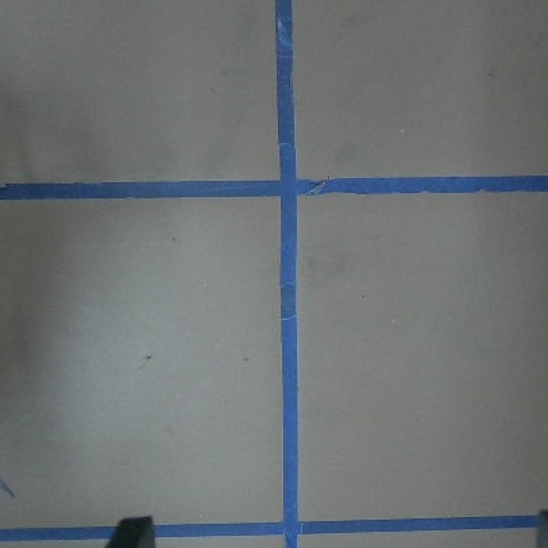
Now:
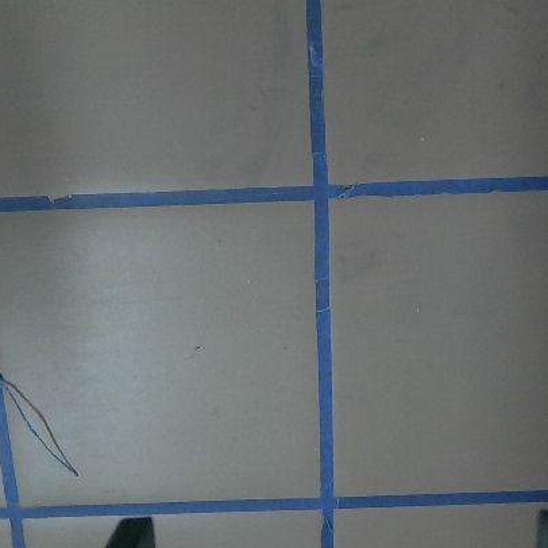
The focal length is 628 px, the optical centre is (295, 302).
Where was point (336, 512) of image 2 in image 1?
[300, 537]
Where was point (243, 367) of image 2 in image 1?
[199, 380]
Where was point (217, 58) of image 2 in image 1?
[173, 32]
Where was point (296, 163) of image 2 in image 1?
[260, 155]
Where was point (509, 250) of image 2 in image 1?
[494, 256]
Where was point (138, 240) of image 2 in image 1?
[81, 237]
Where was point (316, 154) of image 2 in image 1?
[283, 145]
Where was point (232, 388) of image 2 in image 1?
[187, 402]
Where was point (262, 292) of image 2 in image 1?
[221, 297]
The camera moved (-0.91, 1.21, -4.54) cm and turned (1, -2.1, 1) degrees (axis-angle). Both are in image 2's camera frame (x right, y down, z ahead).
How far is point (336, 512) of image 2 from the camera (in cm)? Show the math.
Match in image 1: (300, 537)
Lens distortion: small
Without the rotation = (300, 537) rotated by (-1, 2.1, -1) degrees = (327, 550)
Parallax in y = 550 - 512 = 38 px
Pixels from centre = 550 - 302 = 248 px
Depth = (focal length × move down - pixels from centre × move ahead) / parallax = (628 × 1.21 - 248 × (-4.54)) / 38 = (759.88 - (-1125.92)) / 38 = 1885.8 / 38 = 49.6 cm
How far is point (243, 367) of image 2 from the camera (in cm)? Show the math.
Match in image 1: (199, 380)
Lens distortion: small
Without the rotation = (199, 380) rotated by (-1, 2.1, -1) degrees = (224, 392)
Parallax in y = 392 - 367 = 25 px
Pixels from centre = 392 - 302 = 90 px
Depth = (focal length × move down - pixels from centre × move ahead) / parallax = (628 × 1.21 - 90 × (-4.54)) / 25 = (759.88 - (-408.6)) / 25 = 1168.48 / 25 = 46.7 cm
